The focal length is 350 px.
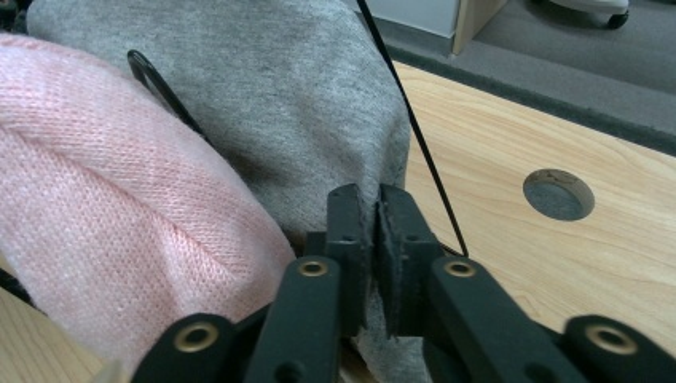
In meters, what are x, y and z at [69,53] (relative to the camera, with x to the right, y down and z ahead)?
(-0.057, -0.030, 0.073)

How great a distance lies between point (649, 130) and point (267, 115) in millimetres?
1345

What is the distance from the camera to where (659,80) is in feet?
3.78

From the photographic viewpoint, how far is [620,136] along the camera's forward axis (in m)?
1.03

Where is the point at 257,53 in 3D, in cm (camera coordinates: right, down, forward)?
(-2.5, -4.4, 11.0)

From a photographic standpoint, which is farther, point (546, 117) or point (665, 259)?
point (546, 117)

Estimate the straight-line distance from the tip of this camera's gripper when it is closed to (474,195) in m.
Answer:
0.19

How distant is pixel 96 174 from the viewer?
7.5 centimetres

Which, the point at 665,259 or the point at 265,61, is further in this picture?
the point at 665,259

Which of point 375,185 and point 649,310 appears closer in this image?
point 375,185

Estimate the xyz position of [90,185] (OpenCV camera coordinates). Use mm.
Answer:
(-54, -1, 75)

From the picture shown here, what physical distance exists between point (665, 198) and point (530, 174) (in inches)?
3.59

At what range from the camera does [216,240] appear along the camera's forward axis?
3.27 inches

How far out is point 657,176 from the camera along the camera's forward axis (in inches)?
10.41

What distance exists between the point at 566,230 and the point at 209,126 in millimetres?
249

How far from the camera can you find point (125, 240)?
78 millimetres

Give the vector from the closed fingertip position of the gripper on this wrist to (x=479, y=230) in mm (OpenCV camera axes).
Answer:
(95, 20, 139)

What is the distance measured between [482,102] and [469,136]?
48mm

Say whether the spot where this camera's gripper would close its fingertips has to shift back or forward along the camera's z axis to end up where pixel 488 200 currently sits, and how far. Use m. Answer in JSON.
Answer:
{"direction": "forward", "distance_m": 0.154}

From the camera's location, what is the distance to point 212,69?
11.2cm

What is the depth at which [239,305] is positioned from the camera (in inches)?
2.92

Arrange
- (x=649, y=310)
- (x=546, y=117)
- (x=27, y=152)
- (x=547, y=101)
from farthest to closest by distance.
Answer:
(x=547, y=101), (x=546, y=117), (x=649, y=310), (x=27, y=152)

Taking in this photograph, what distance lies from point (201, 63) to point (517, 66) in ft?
4.70

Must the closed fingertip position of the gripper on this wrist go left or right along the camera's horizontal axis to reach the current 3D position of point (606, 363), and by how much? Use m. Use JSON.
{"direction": "right", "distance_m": 0.030}

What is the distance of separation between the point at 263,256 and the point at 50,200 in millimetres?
47

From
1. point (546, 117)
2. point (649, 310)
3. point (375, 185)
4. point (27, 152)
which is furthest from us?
point (546, 117)

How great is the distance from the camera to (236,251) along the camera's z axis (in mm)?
86
